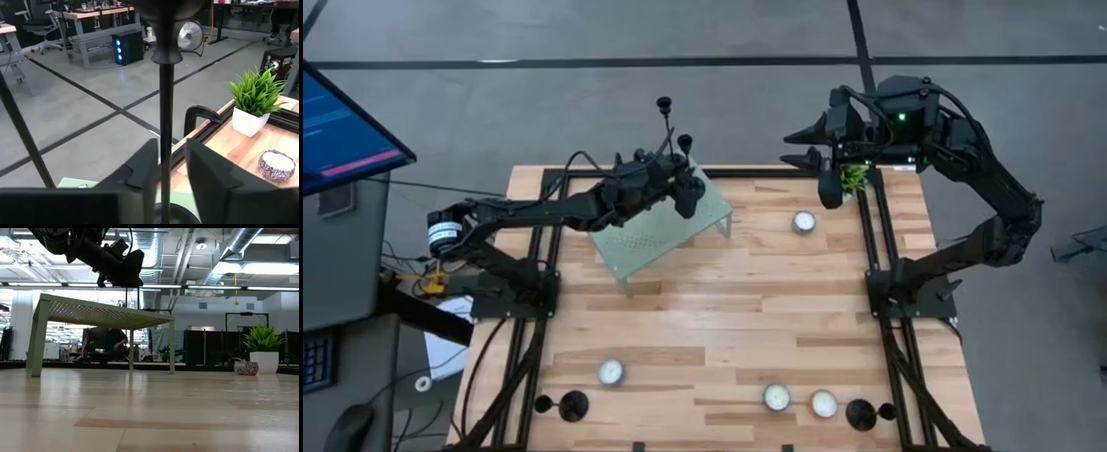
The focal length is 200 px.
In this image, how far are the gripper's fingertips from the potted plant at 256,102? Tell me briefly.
16.3 inches from the fingertips.
